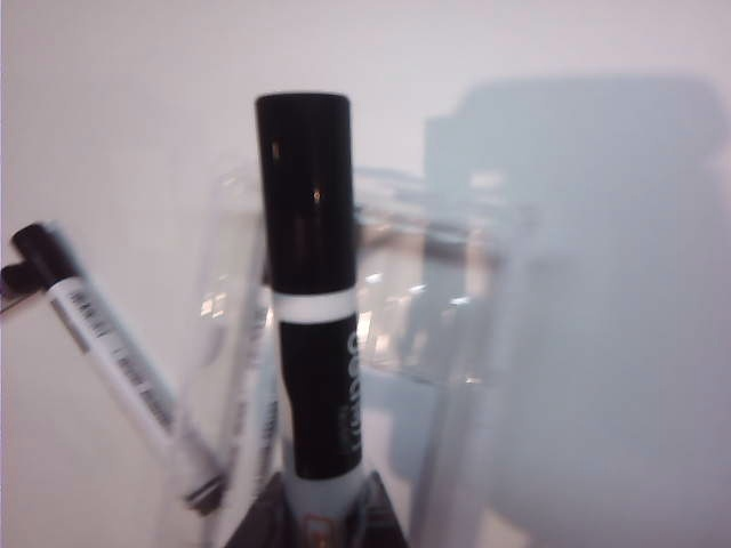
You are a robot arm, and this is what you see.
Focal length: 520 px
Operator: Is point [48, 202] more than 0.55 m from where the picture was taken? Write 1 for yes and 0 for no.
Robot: 0
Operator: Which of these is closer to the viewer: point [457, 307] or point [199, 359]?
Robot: point [457, 307]
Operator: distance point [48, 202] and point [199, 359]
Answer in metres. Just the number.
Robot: 0.104
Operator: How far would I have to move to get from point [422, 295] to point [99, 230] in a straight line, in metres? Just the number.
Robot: 0.147
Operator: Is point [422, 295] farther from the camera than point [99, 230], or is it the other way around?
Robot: point [99, 230]
